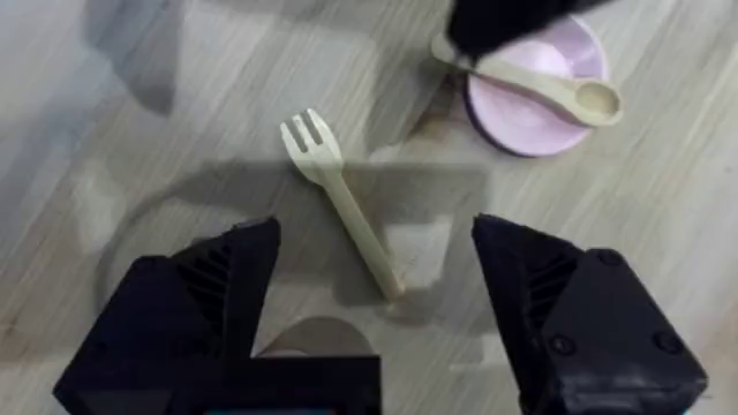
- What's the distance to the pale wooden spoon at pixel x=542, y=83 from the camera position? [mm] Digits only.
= 215
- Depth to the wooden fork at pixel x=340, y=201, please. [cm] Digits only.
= 22.7
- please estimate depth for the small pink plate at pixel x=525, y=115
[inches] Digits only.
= 8.9
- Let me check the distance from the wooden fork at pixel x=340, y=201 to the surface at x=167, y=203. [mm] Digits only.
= 89
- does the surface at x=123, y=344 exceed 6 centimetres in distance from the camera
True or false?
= true
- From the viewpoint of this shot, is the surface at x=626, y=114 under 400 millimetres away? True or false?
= true
